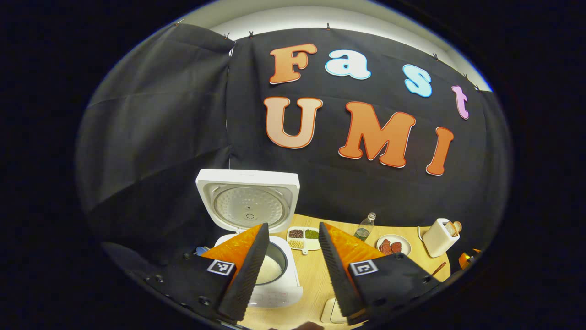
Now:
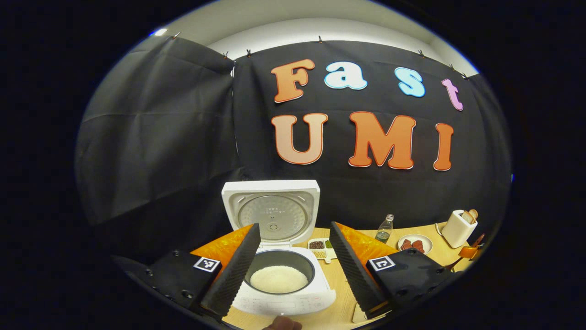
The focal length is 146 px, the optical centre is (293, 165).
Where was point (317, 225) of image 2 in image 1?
[296, 213]
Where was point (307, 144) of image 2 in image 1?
[298, 128]
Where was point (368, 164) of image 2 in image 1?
[358, 156]
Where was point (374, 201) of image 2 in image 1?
[359, 195]
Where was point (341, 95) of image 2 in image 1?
[340, 83]
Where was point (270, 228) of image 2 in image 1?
[246, 217]
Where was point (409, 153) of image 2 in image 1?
[403, 151]
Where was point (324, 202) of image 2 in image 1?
[307, 190]
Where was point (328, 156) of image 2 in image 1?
[317, 143]
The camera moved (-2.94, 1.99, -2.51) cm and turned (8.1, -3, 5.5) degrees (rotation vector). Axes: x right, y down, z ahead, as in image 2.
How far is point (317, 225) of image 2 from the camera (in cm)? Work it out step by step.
Match in image 1: (296, 213)
Lens distortion: too large to triangulate
Depth ≈ 83.7 cm
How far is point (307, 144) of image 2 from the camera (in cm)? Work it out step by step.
Match in image 1: (298, 128)
Lens distortion: too large to triangulate
Depth ≈ 79.9 cm
